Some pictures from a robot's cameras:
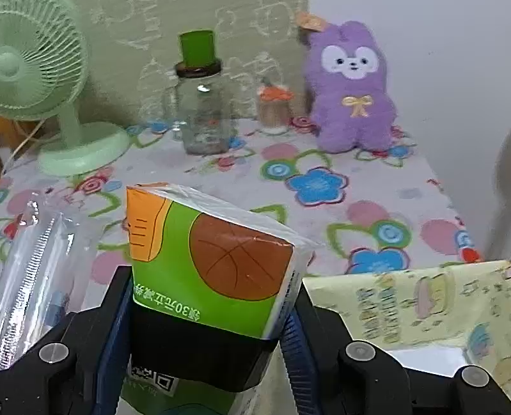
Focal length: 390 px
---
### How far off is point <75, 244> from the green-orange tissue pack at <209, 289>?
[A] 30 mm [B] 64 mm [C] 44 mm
[B] 64 mm

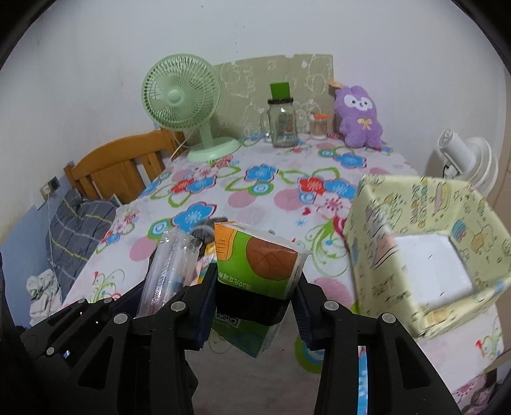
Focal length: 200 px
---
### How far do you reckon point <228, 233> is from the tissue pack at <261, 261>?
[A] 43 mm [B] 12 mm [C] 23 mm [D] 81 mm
[C] 23 mm

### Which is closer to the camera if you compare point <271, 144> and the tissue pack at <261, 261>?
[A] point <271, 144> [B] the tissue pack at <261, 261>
[B] the tissue pack at <261, 261>

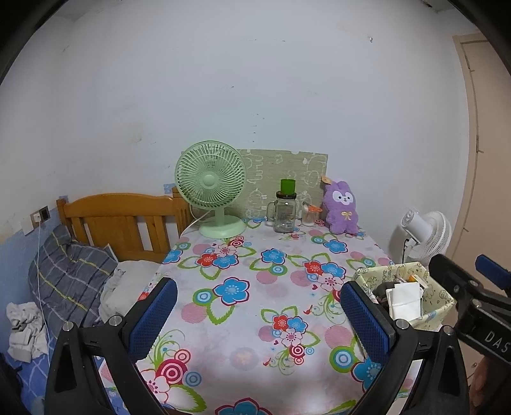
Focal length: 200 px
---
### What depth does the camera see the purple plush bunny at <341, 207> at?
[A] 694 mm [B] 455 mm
[A] 694 mm

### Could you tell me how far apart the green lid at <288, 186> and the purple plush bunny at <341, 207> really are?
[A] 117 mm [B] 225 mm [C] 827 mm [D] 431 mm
[B] 225 mm

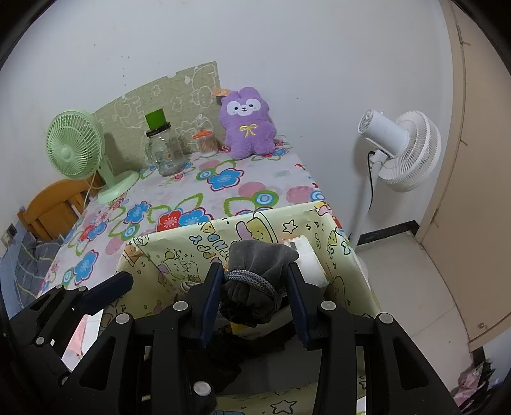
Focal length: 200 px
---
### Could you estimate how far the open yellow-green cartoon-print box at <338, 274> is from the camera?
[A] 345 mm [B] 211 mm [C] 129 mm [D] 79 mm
[C] 129 mm

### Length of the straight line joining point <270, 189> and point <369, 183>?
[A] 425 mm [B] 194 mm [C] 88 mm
[A] 425 mm

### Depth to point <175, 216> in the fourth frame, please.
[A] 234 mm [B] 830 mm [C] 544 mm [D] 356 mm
[D] 356 mm

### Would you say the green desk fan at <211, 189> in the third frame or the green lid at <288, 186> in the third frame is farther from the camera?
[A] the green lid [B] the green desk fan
[A] the green lid

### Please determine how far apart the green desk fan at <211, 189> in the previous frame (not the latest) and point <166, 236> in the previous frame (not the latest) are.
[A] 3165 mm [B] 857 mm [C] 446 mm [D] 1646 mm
[C] 446 mm

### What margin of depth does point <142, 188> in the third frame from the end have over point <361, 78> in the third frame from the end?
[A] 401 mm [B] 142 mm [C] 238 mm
[A] 401 mm

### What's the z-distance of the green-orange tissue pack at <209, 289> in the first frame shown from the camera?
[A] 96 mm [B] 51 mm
[A] 96 mm

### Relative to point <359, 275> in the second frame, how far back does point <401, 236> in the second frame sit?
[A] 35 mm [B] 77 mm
[A] 35 mm

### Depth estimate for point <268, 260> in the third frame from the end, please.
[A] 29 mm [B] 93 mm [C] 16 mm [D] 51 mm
[B] 93 mm

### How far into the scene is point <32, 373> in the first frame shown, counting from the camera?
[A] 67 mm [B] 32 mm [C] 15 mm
[A] 67 mm

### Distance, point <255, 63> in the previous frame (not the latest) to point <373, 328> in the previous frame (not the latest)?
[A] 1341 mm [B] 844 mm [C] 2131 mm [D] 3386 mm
[B] 844 mm

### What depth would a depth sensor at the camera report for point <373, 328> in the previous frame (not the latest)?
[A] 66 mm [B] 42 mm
[A] 66 mm

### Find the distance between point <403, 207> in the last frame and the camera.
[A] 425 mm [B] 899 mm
[B] 899 mm

